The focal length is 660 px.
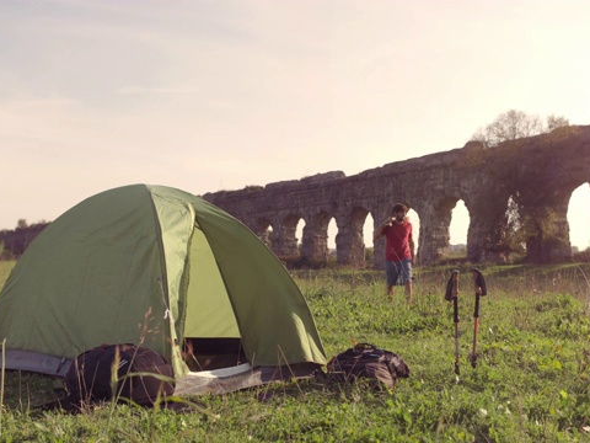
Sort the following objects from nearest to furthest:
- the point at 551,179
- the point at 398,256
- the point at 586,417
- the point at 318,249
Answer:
the point at 586,417, the point at 398,256, the point at 551,179, the point at 318,249

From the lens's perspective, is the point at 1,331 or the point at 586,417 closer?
the point at 586,417

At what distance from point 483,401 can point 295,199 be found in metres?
24.8

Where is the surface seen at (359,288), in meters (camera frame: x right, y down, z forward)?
(1.07, 1.11, 10.97)

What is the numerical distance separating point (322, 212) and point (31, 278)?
71.4 ft

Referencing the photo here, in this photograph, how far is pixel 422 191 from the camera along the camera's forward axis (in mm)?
22969

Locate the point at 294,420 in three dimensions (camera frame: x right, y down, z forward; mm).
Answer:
(-4, 1209, 4040)

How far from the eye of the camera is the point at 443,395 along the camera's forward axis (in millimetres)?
4385

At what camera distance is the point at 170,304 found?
5.10m

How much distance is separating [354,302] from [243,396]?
4.86 meters

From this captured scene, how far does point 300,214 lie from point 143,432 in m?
25.1

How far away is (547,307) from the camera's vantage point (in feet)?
29.7

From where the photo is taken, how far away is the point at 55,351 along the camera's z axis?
218 inches

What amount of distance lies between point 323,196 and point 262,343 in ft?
71.7

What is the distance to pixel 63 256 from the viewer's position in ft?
19.8

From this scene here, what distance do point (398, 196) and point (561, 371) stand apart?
18.9 m

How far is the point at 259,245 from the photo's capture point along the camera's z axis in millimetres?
5960

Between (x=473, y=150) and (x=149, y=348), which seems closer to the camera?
(x=149, y=348)

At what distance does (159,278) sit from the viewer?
17.0 feet

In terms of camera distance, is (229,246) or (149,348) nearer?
(149,348)

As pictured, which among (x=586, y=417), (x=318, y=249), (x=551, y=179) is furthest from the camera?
(x=318, y=249)

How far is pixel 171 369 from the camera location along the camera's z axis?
4.48 meters

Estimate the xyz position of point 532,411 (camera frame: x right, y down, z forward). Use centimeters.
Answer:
(148, 118, 409)
